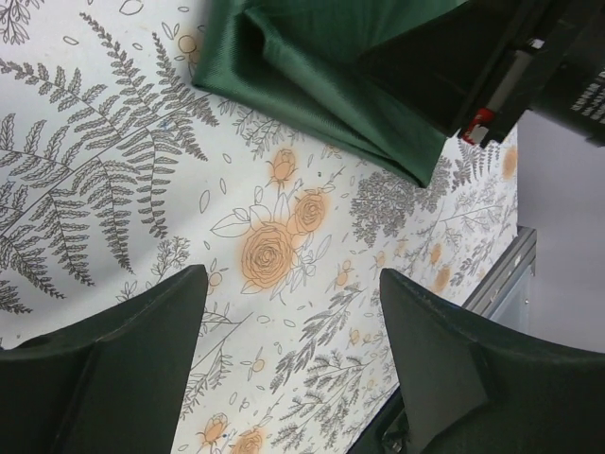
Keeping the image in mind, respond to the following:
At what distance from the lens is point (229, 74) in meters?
0.172

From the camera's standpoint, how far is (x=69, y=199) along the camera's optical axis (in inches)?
6.15

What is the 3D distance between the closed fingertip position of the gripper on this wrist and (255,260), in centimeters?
8.2

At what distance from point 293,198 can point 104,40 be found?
12.9 cm

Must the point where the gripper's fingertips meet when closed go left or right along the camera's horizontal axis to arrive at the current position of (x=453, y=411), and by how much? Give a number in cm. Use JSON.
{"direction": "right", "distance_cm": 3.6}

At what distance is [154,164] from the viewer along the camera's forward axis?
176 mm

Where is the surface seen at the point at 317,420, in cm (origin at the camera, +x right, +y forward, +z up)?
(1.8, 30.7, -15.8)

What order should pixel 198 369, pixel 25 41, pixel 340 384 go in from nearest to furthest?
pixel 25 41 → pixel 198 369 → pixel 340 384

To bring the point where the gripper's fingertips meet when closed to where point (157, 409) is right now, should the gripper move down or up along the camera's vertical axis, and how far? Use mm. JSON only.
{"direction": "down", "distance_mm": 30}

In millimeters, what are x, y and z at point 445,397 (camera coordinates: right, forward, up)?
(35, 85, -39)

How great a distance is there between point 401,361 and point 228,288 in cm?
12.5

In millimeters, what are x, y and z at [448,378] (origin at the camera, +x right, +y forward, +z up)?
(35, 83, -34)

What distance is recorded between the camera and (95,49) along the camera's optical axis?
150mm

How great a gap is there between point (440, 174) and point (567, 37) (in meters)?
0.202

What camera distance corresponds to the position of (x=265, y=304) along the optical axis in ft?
0.792

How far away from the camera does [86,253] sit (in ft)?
0.542

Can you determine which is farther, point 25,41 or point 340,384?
point 340,384

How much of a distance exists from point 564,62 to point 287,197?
153 mm

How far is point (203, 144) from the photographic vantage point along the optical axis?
0.624 ft

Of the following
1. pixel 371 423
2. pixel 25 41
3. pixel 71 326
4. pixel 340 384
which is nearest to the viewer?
pixel 71 326

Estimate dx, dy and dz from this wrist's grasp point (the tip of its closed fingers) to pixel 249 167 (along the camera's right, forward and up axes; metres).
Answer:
(-0.025, 0.061, 0.053)

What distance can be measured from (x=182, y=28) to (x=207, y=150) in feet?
0.187

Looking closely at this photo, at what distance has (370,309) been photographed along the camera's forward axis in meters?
0.321

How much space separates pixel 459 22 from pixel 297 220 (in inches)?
5.52

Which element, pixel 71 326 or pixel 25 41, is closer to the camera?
pixel 71 326

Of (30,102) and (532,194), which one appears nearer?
(30,102)

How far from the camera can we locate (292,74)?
19.4 centimetres
